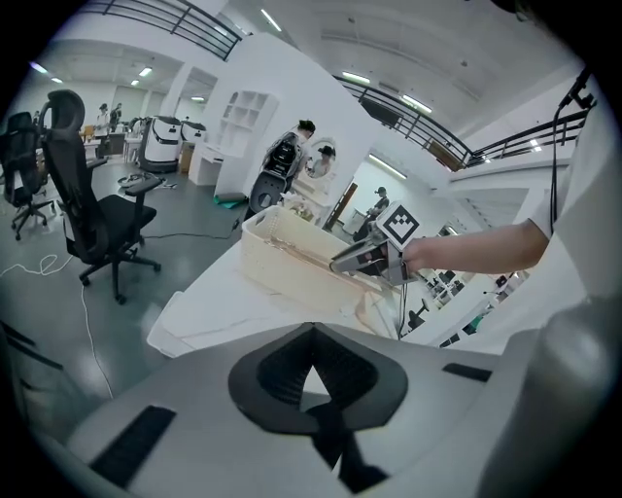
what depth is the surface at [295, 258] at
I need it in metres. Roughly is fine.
0.3 m
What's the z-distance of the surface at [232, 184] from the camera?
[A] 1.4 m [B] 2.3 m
[B]
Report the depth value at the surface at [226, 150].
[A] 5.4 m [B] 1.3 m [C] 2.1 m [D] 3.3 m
[C]
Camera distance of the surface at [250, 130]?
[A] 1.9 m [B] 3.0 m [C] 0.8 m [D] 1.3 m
[A]
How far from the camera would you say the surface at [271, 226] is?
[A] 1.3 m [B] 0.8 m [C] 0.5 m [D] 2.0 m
[C]
